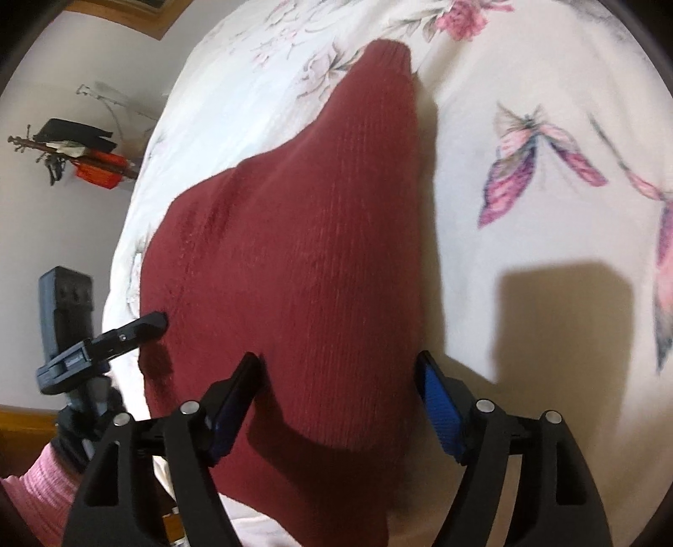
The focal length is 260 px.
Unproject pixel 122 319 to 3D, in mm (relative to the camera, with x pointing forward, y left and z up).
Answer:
(497, 552, -84)

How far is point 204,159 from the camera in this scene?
0.363 meters

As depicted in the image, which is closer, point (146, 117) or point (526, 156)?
point (526, 156)

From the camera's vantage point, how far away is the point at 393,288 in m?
0.119

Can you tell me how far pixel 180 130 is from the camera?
53.0 cm

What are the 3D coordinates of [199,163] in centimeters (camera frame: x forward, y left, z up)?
(37.4, 24.3, 21.9)

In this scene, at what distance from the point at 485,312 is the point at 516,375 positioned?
41 millimetres

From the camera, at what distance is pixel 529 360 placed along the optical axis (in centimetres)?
10.7

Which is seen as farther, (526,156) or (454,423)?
(526,156)

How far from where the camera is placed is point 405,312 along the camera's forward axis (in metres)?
0.122

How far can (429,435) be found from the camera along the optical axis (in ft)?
0.401

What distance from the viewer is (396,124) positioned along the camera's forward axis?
0.129 m

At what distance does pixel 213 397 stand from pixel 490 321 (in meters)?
0.137

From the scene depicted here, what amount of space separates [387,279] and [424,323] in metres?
0.046

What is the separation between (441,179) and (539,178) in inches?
2.58

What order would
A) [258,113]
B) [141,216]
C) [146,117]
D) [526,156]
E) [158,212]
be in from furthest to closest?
[146,117] > [141,216] > [158,212] > [258,113] > [526,156]

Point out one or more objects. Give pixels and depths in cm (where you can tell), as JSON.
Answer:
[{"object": "sweater", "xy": [294, 260]}, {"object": "bed", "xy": [525, 273], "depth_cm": 11.4}, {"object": "butterfly", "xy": [511, 181], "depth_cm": 11.9}]

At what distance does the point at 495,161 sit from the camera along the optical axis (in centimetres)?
12.5
